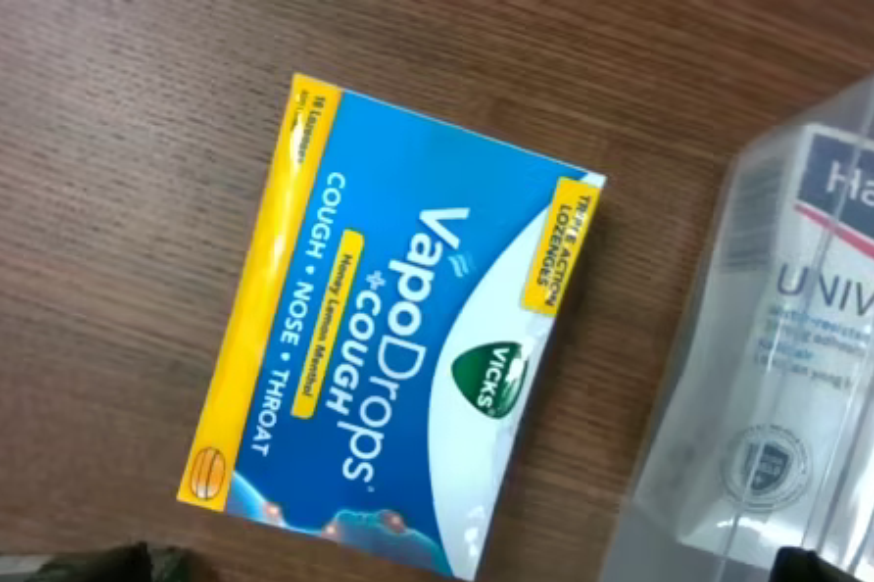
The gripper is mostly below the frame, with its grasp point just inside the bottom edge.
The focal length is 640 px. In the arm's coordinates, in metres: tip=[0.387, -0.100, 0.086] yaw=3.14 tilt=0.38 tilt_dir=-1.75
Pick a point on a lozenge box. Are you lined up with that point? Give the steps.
Lozenge box: at (420, 228)
Where the gripper would land: (442, 465)
Gap right in the picture: about -0.006 m
Gap up in the picture: about 0.059 m
Picture right, in the arm's axes = (cos(yaw), sin(yaw)) = (cos(3.14), sin(3.14)) = (-1.000, 0.002)
Picture up, in the arm's axes = (-sin(yaw), cos(yaw)) = (-0.002, -1.000)
Move = gap right * picture right + gap up * picture up = -0.006 * (-1.000, 0.002) + 0.059 * (-0.002, -1.000) = (0.006, -0.059) m
New position = tip + move = (0.387, -0.100) + (0.006, -0.059) = (0.393, -0.159) m
Length of the move = sqrt(0.006^2 + (-0.059)^2) = 0.059 m
Lined up (within 0.02 m)? 0.059 >= 0.02, so no
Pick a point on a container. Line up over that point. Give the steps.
Container: at (773, 463)
Where the gripper would land: (442, 465)
Gap right in the picture: about 0.079 m
Gap up in the picture: about 0.003 m
Picture right, in the arm's axes = (cos(yaw), sin(yaw)) = (cos(3.14), sin(3.14)) = (-1.000, 0.002)
Picture up, in the arm's axes = (-sin(yaw), cos(yaw)) = (-0.002, -1.000)
Move = gap right * picture right + gap up * picture up = 0.079 * (-1.000, 0.002) + 0.003 * (-0.002, -1.000) = (-0.079, -0.003) m
New position = tip + move = (0.387, -0.100) + (-0.079, -0.003) = (0.308, -0.103) m
Length of the move = sqrt((-0.079)^2 + (-0.003)^2) = 0.079 m
Lined up before moving (within 0.02 m)? 0.079 >= 0.02, so no
